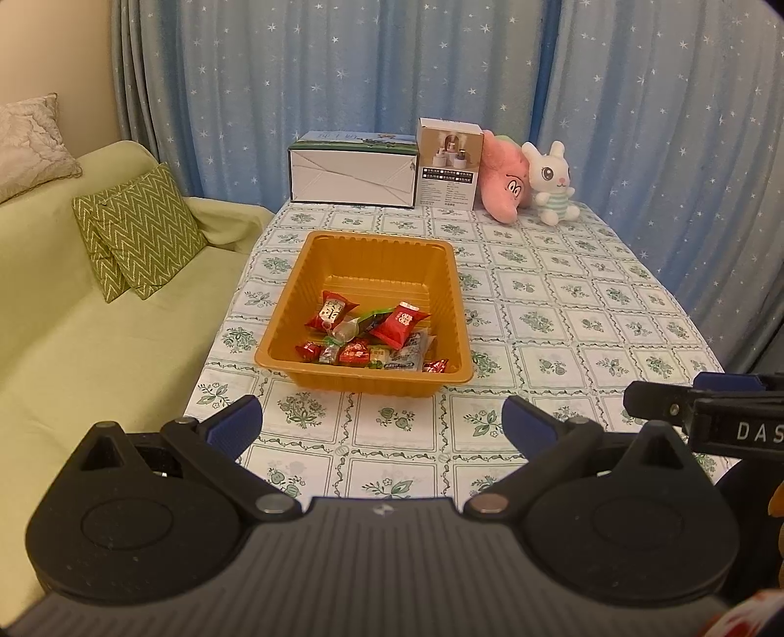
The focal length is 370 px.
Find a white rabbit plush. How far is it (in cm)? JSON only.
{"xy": [548, 171], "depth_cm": 70.4}
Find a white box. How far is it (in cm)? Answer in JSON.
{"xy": [371, 169], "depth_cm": 72.9}
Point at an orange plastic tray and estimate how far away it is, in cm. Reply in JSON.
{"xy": [377, 270], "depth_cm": 56.0}
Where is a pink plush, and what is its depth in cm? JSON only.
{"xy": [504, 186], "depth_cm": 74.9}
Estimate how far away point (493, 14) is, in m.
0.700
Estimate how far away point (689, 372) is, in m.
0.426
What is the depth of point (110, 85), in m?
1.012
